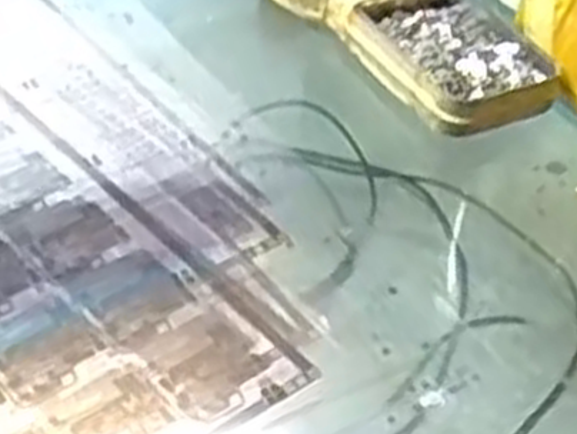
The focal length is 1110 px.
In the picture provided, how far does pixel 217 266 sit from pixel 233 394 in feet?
0.196

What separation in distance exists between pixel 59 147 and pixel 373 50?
14.8cm

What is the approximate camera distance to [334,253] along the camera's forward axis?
0.648 meters

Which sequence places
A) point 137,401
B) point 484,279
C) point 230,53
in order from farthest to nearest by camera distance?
1. point 230,53
2. point 484,279
3. point 137,401

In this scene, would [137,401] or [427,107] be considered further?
[427,107]

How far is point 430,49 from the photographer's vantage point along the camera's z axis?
0.493 meters

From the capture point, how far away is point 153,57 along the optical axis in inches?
19.27

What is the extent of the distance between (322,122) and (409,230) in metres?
0.086

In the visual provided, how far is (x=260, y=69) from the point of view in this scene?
82.5cm

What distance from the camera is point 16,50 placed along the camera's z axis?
1.577 feet

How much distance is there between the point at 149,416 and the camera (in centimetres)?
33.5

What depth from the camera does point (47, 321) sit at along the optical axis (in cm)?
36.1

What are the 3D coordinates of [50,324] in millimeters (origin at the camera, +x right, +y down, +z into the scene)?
(-77, 35, 360)

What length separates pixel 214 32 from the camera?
2.756 feet

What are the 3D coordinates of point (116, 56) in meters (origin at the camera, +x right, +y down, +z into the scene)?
(-0.075, -0.070, 0.487)

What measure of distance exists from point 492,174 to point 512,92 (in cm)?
27.8

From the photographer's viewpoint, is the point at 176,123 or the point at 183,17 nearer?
the point at 176,123

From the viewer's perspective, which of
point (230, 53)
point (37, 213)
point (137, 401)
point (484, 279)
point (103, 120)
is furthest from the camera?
point (230, 53)

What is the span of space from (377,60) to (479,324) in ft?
0.653

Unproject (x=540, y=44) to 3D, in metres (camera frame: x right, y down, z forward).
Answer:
(0.111, -0.075, 0.488)

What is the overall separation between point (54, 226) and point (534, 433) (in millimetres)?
287

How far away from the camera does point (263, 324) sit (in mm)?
368

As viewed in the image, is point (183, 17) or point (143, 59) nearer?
point (143, 59)
